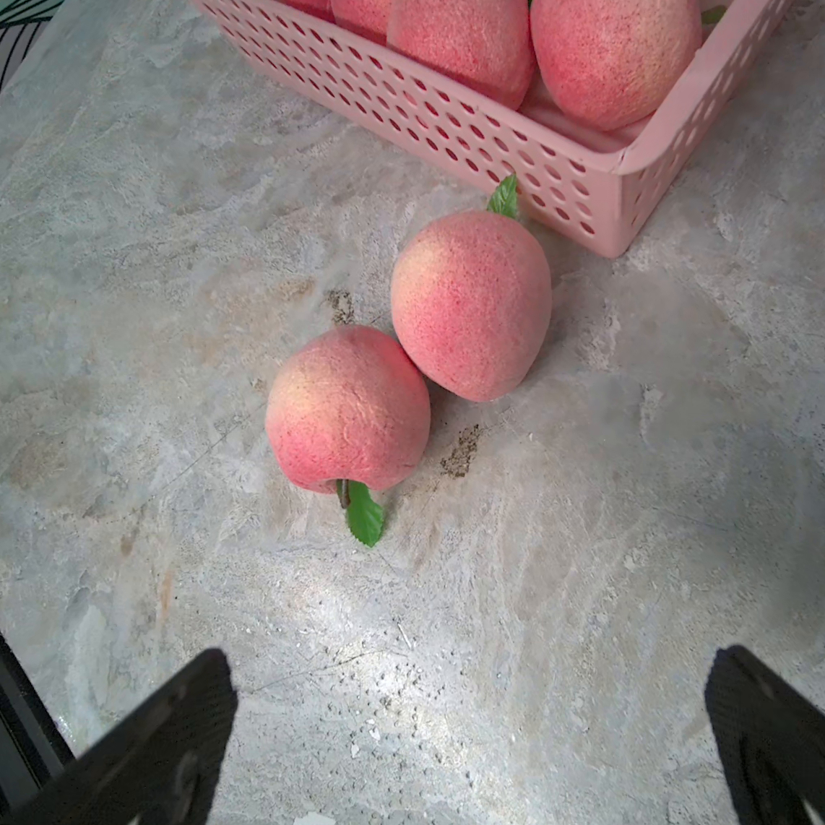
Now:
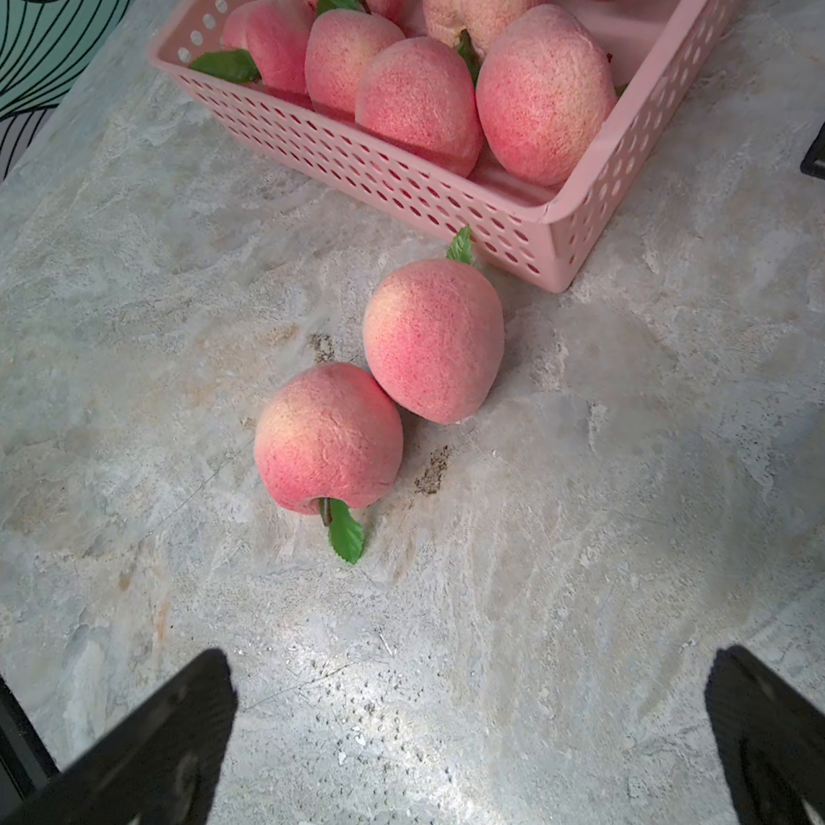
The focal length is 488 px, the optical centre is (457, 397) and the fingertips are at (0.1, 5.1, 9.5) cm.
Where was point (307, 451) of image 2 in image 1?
[325, 429]
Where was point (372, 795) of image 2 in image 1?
[386, 793]
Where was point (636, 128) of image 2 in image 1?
[730, 61]
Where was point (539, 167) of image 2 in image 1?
[601, 107]
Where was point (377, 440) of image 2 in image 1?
[404, 419]
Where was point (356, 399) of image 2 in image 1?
[382, 372]
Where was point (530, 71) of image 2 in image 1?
out of view
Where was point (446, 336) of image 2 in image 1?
[489, 304]
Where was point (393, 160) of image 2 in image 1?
[431, 89]
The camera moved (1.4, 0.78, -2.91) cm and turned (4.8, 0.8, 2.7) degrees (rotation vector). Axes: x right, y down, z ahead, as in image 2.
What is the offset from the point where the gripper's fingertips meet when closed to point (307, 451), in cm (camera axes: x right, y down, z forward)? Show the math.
In image 1: (325, 429)
Lens distortion: small
Without the rotation = (325, 429) rotated by (-4.8, -0.8, -2.7) degrees = (319, 477)
Parallax in y = 477 - 451 = 26 px
Pixels from centre = 477 - 397 = 80 px
Depth = (focal length · move down - pixels from centre · move ahead) / parallax = (488 · 0.78 - 80 · (-2.91)) / 26 = (380.64 - (-232.8)) / 26 = 613.44 / 26 = 23.6 cm
Right of the camera ≈ -7.3 cm
Down from the camera ≈ 2.4 cm
From the fingertips = (right, down, depth) - fingertips = (-7.3, 2.4, 23.6) - (0.1, 5.1, 9.5) = (-7.4, -2.7, 14.1) cm
Between the fingers? no
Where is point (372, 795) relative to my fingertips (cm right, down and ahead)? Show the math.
In image 1: (386, 793)
Lens distortion: small
Without the rotation = (386, 793) rotated by (-4.8, -0.8, -2.7) degrees = (395, 870)
Parallax in y = 870 - 795 = 75 px
Pixels from centre = 870 - 397 = 473 px
Depth = (focal length · move down - pixels from centre · move ahead) / parallax = (488 · 0.78 - 473 · (-2.91)) / 75 = (380.64 - (-1376.43)) / 75 = 1757.07 / 75 = 23.4 cm
Right of the camera ≈ -4.2 cm
Down from the camera ≈ 17.9 cm
From the fingertips = (right, down, depth) - fingertips = (-4.2, 17.9, 23.4) - (0.1, 5.1, 9.5) = (-4.3, 12.8, 13.9) cm
Between the fingers? no
